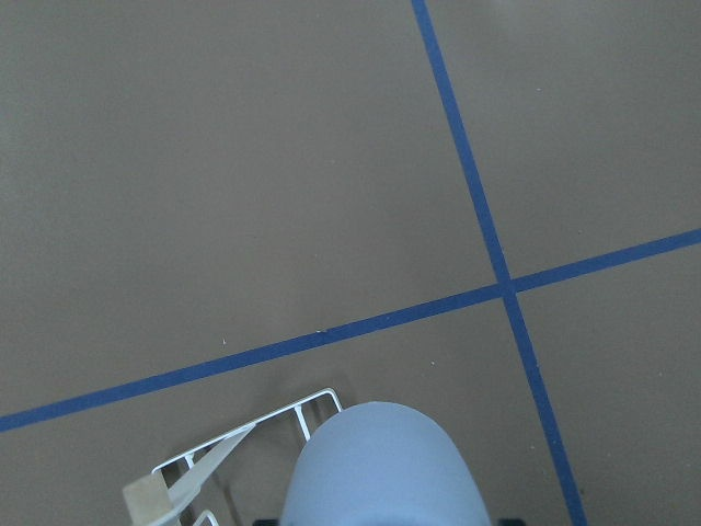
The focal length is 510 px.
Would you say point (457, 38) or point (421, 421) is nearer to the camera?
point (421, 421)

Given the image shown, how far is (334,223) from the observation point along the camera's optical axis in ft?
1.216

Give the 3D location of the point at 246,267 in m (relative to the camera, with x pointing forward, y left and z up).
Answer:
(0.367, 0.075, -0.002)

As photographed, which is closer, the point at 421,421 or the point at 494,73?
the point at 421,421

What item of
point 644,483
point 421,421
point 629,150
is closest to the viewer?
point 421,421

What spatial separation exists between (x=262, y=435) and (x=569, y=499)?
21.5 cm

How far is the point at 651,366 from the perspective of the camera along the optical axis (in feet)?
1.172

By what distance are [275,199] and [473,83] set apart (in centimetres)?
17.3

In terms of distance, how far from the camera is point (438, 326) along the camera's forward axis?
0.362 metres

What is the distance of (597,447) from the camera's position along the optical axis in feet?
1.152

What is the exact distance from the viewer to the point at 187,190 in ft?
1.227

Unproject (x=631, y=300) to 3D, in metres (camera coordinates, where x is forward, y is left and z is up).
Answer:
(0.363, -0.201, -0.025)

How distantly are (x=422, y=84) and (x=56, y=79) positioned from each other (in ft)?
0.910

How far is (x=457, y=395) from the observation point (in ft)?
1.167

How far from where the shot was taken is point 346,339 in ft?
1.183

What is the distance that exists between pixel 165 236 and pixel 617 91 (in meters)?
0.352

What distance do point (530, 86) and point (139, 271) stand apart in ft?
1.049

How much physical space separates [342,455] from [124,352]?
0.833ft

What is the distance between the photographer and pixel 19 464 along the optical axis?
0.351 meters

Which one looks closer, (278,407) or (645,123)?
(278,407)

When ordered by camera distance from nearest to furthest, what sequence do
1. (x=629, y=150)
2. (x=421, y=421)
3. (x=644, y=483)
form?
1. (x=421, y=421)
2. (x=644, y=483)
3. (x=629, y=150)

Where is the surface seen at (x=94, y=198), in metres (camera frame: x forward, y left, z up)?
(0.374, 0.188, 0.049)

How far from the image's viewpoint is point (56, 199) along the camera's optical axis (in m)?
0.374
